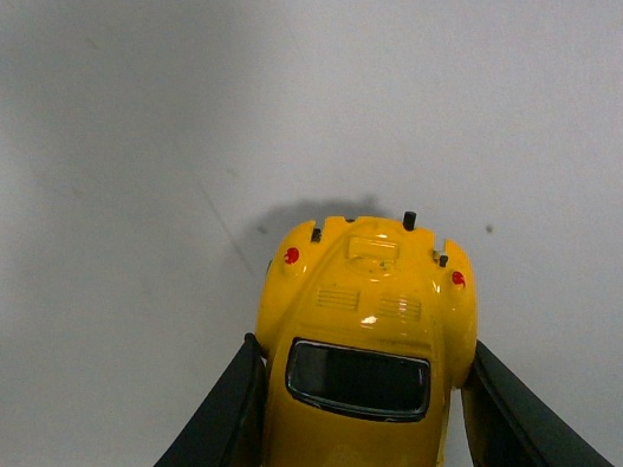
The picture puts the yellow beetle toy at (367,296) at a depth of 8.5 cm.
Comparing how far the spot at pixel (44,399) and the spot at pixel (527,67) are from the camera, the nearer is the spot at pixel (527,67).
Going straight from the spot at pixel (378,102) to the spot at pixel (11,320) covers 13.3 cm.
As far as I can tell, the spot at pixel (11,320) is 15.0 cm from the camera.
